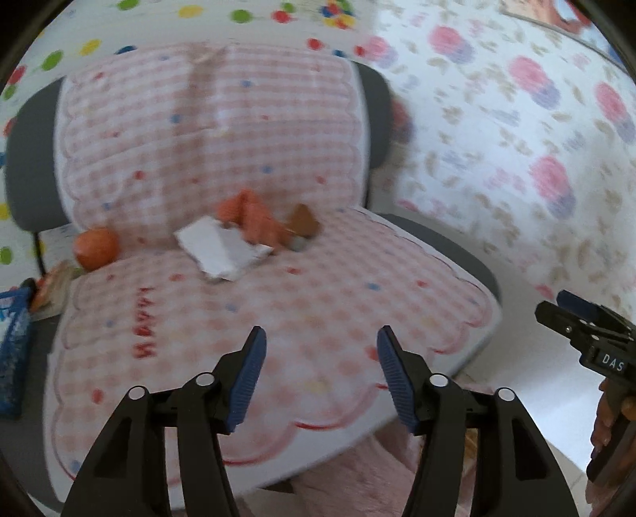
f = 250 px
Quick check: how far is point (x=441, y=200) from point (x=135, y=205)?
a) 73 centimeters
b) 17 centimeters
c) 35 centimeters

a

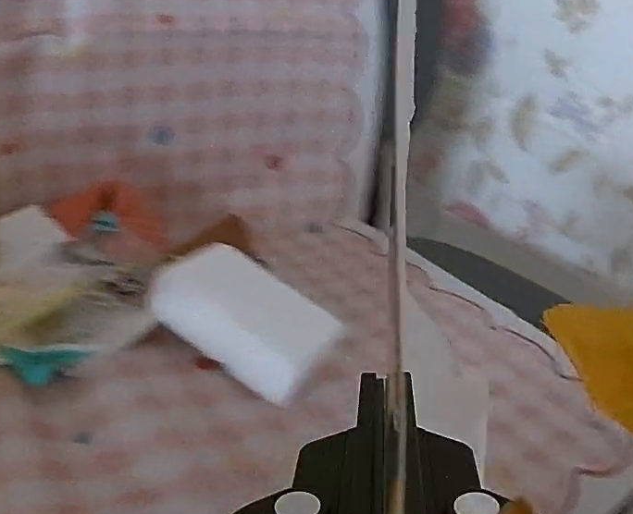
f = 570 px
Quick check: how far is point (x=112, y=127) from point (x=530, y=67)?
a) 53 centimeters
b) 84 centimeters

a

